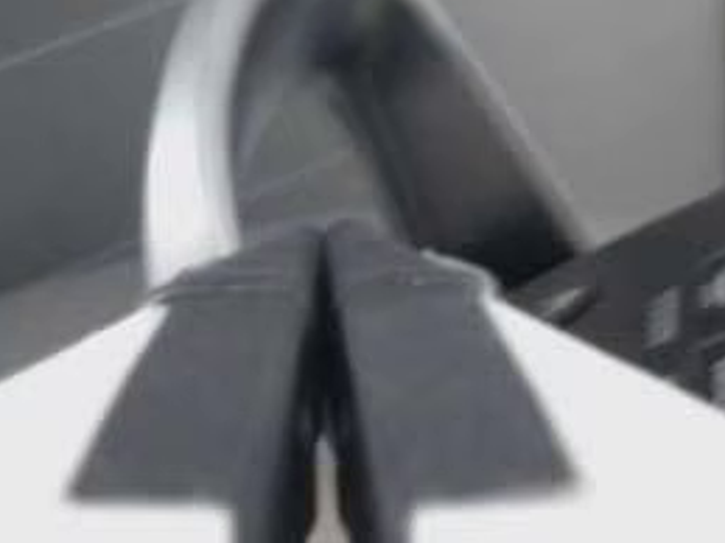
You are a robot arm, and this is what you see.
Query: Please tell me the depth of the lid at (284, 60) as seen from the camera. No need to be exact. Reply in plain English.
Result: The depth is 0.21 metres.
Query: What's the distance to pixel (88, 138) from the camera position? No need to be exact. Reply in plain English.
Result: Looks like 0.36 metres.
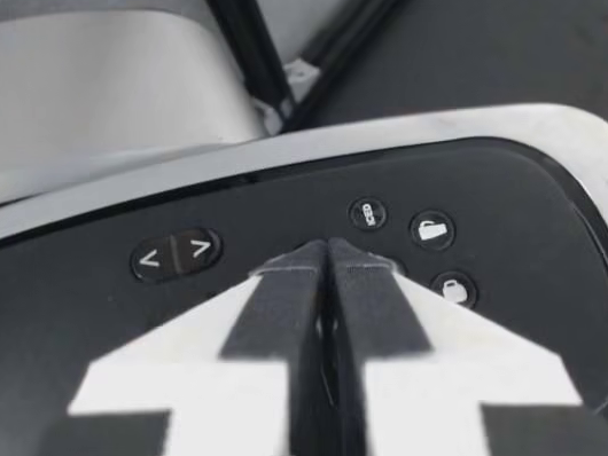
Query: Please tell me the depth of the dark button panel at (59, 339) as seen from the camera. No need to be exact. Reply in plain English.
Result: The depth is 0.16 metres.
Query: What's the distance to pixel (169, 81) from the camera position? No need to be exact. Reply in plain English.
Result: Looks like 0.21 metres.
